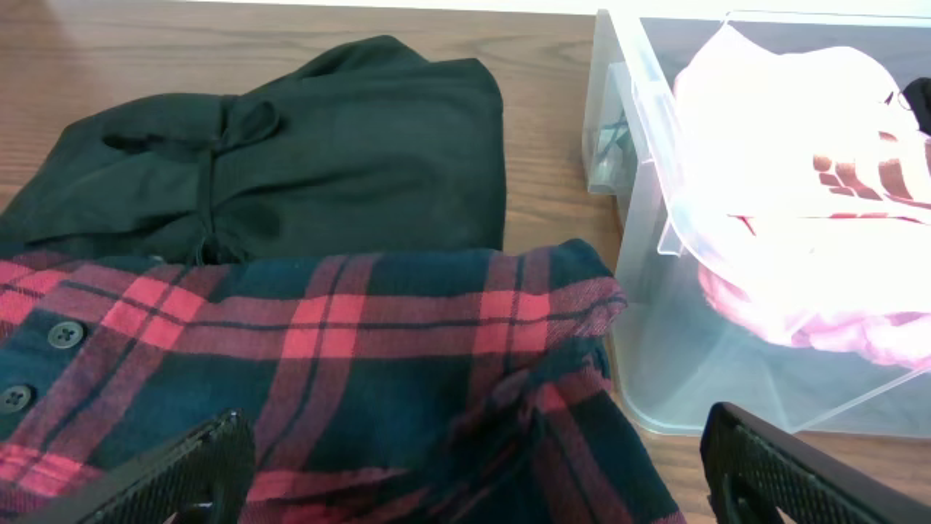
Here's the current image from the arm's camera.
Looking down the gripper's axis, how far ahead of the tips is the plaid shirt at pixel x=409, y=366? 7.3 cm
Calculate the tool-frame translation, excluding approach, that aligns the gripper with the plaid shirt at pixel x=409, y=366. 2.2 cm to the left, 4.2 cm down
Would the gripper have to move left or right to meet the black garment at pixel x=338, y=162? Left
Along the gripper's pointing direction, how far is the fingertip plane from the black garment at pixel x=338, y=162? 19.2 cm
